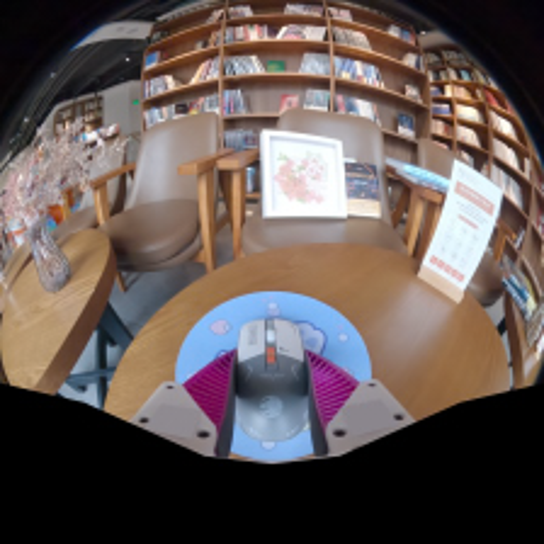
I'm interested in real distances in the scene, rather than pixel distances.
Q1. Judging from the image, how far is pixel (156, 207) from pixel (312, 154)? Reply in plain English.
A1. Around 65.7 cm, point to point.

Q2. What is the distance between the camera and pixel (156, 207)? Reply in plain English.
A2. About 78.5 cm.

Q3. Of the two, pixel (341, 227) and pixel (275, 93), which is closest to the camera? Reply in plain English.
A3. Pixel (341, 227), I think.

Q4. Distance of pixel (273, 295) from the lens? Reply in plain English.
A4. Roughly 27.7 cm.

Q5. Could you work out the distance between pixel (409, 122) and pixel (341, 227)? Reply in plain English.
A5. About 159.8 cm, straight-line.

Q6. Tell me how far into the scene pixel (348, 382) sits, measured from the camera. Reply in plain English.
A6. Its depth is about 10.2 cm.

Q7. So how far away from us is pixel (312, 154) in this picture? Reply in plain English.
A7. Roughly 62.7 cm.

